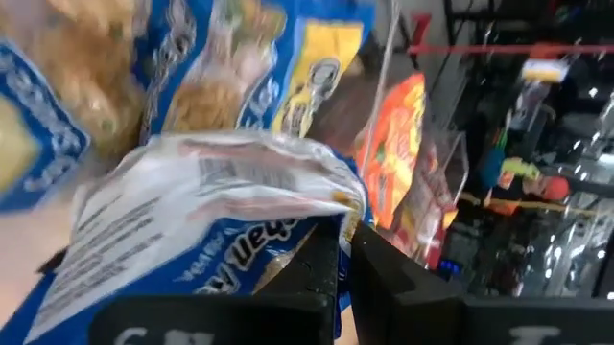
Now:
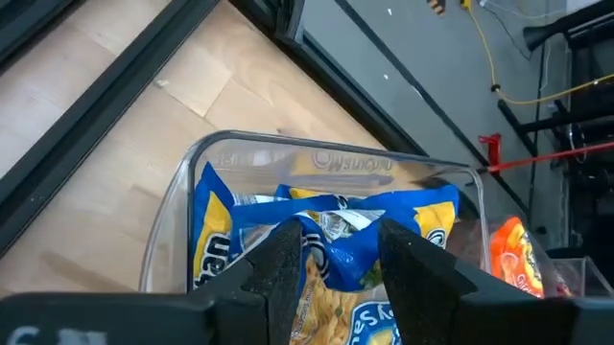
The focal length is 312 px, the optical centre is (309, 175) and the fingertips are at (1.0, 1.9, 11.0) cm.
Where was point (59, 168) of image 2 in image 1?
out of view
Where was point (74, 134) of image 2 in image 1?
out of view
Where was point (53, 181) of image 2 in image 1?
out of view
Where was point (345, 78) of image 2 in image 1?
out of view
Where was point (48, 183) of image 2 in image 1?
out of view
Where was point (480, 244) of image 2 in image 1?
[373, 97]
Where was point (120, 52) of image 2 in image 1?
out of view
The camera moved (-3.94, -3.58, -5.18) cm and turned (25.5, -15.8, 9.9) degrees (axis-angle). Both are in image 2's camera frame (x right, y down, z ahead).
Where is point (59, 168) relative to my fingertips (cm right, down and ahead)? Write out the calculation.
Match in image 1: out of view, so can't triangulate
Estimated depth ≈ 17.1 cm
Right of the camera ≈ -13.9 cm
Down from the camera ≈ -0.4 cm
From the fingertips = (right, down, depth) - fingertips = (-13.9, -0.4, 17.1) - (1.0, 1.9, 11.0) = (-14.9, -2.3, 6.1) cm
Between the fingers? no
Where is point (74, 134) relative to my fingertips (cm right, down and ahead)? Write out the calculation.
Match in image 1: out of view, so can't triangulate
Estimated depth ≈ 17.6 cm
Right of the camera ≈ -13.5 cm
Down from the camera ≈ -2.4 cm
From the fingertips = (right, down, depth) - fingertips = (-13.5, -2.4, 17.6) - (1.0, 1.9, 11.0) = (-14.5, -4.3, 6.6) cm
Between the fingers? no
